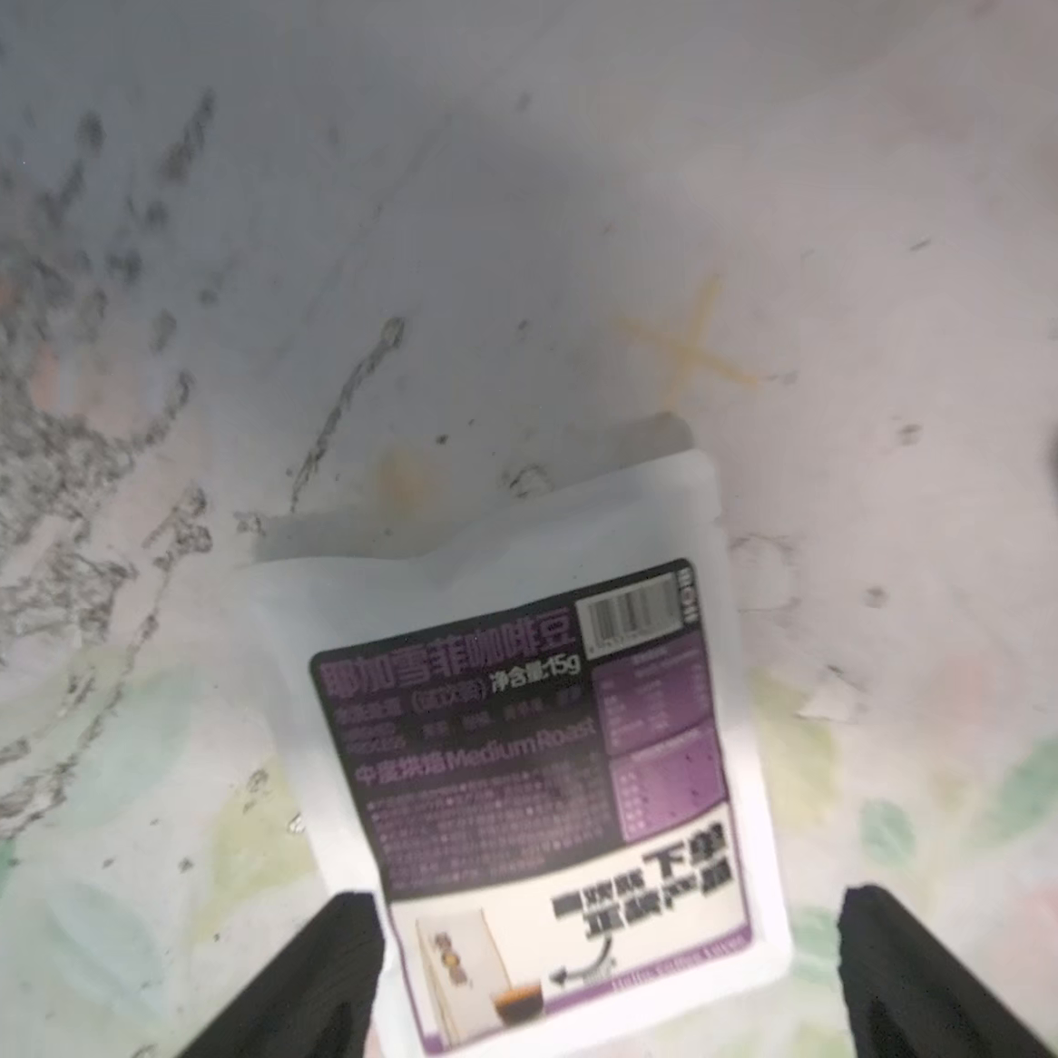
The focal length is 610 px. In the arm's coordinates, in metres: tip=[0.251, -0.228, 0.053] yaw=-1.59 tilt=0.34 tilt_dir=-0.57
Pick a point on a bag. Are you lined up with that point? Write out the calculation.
Bag: at (514, 715)
Where the gripper would land: (570, 747)
Gap right in the picture ≈ -0.013 m
Gap up in the picture ≈ 0.009 m
Picture right, in the arm's axes = (cos(yaw), sin(yaw)) = (cos(-1.59), sin(-1.59)) = (-0.019, -1.000)
Picture up, in the arm's axes = (-sin(yaw), cos(yaw)) = (1.000, -0.019)
Move = gap right · picture right + gap up · picture up = -0.013 · (-0.019, -1.000) + 0.009 · (1.000, -0.019) = (0.009, 0.013) m
New position = tip + move = (0.251, -0.228) + (0.009, 0.013) = (0.260, -0.215) m
Length of the move = √(0.009² + 0.013²) = 0.016 m
Lined up (within 0.02 m)? 0.016 < 0.02, so yes
